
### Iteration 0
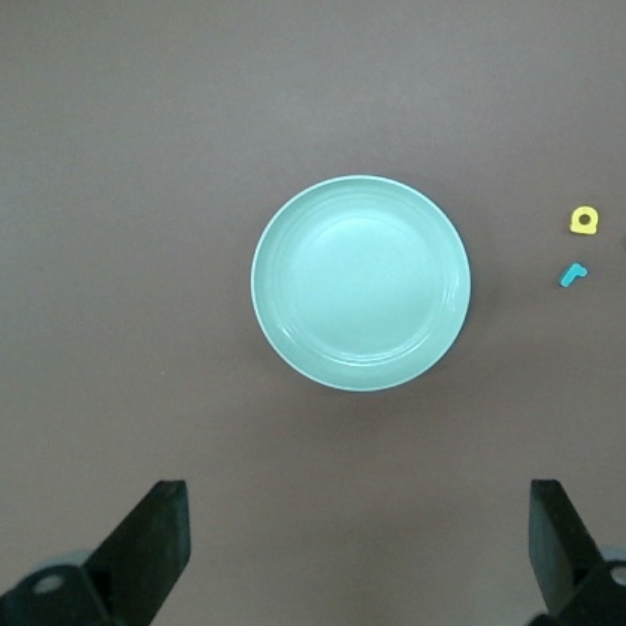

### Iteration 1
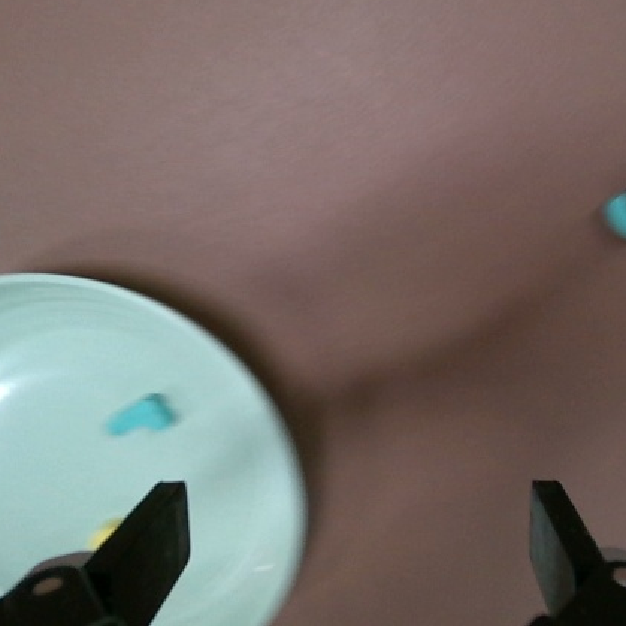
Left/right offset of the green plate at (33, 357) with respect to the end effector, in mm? 146 millimeters left
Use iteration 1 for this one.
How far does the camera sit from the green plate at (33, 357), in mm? approx. 247 millimeters
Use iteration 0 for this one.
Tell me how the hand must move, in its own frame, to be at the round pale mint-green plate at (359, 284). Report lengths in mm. 26 millimeters left / 19 millimeters up / 381 millimeters forward
